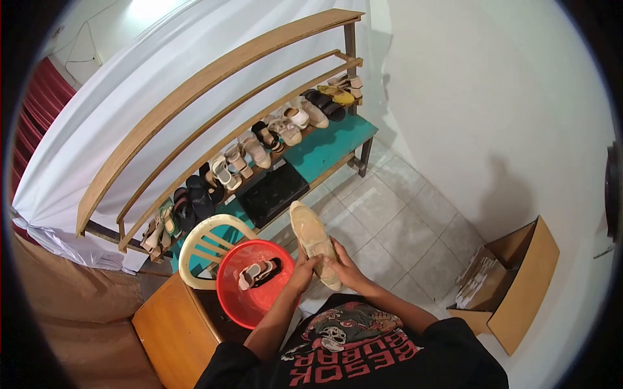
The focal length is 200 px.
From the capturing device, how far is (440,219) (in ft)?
4.700

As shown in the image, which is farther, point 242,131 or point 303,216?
point 242,131

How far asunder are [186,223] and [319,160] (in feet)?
2.558

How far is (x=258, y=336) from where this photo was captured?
377 millimetres

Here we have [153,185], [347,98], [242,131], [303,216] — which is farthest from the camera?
[153,185]

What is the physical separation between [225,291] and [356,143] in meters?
1.132

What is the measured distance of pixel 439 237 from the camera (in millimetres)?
1392

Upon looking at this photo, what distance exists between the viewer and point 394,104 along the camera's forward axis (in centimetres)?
140.0

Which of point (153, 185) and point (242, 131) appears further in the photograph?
point (153, 185)

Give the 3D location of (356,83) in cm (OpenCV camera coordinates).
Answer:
(21.1, -57.5, 92.4)

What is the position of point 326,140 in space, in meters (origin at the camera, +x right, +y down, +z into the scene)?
(0.062, -0.314, 1.176)

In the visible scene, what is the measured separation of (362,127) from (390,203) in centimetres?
70.3

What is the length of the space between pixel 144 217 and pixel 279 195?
699mm

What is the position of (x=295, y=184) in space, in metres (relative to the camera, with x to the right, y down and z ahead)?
(-0.107, -0.040, 1.033)

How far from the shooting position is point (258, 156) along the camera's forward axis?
875 mm

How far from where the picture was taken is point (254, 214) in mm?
1299

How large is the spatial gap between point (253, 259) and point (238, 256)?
0.116 meters

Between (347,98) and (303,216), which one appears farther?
(347,98)

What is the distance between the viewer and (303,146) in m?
1.189

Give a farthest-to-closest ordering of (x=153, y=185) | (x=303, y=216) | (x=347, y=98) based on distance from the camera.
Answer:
(x=153, y=185)
(x=347, y=98)
(x=303, y=216)

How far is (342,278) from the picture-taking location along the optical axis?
475 mm

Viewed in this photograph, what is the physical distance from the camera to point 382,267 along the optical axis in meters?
1.358

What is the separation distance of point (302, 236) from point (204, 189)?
617mm
